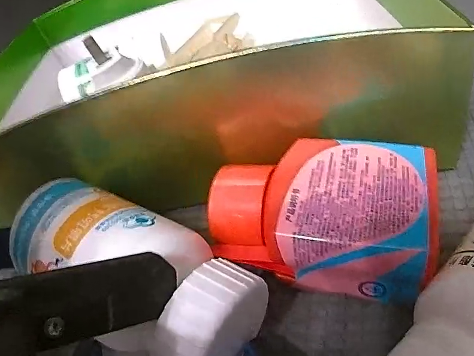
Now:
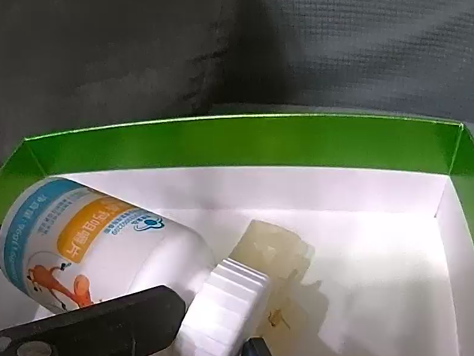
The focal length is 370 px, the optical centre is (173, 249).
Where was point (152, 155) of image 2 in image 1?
[129, 3]
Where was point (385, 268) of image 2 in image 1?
[308, 20]
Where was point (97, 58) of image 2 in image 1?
out of view
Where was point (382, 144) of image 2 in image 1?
out of view
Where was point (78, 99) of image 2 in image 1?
out of view
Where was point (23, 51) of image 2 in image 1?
out of view
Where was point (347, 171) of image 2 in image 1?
out of view
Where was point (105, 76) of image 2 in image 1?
out of view
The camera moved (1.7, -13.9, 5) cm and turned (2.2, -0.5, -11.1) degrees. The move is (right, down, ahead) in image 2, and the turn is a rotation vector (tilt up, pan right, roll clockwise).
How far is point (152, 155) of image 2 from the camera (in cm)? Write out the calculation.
Same point in image 1: (129, 3)
Lens distortion: too large to triangulate
Depth by eye ≈ 21.0 cm
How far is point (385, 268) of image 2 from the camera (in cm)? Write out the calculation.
Same point in image 1: (308, 20)
Lens distortion: too large to triangulate
Depth by eye ≈ 16.4 cm
